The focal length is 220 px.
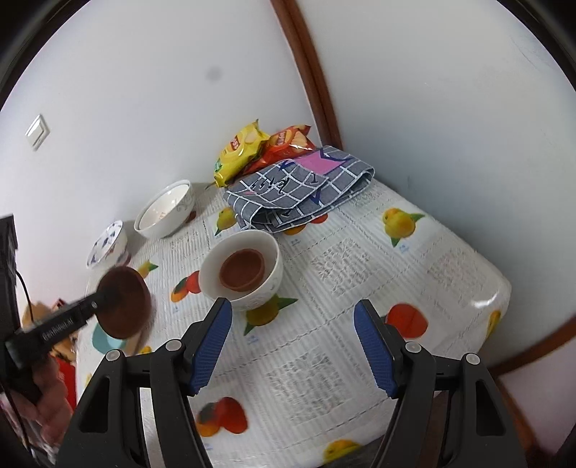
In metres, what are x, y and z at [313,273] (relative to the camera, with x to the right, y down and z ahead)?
(0.029, 0.040, 0.318)

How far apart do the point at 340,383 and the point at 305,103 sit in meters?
0.729

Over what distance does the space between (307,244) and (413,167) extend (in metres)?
0.330

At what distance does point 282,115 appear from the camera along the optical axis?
0.606 meters

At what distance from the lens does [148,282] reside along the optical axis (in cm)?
41.9

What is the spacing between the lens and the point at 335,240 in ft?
1.129

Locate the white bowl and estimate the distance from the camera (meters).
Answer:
(241,270), 0.318 meters

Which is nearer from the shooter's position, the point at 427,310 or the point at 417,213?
the point at 427,310

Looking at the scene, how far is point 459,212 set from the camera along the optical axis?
37.4 centimetres

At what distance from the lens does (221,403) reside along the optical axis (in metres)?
0.223

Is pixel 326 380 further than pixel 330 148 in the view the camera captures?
No

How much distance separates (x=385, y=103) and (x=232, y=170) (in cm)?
40.7

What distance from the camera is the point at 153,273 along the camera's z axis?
17.06 inches

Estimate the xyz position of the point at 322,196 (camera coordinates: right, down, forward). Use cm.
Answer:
(5.3, -8.9, 39.5)

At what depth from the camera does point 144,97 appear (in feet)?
1.304

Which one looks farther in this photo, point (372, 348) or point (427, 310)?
point (427, 310)

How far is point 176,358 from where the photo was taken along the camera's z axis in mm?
65

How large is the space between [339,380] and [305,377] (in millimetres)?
40
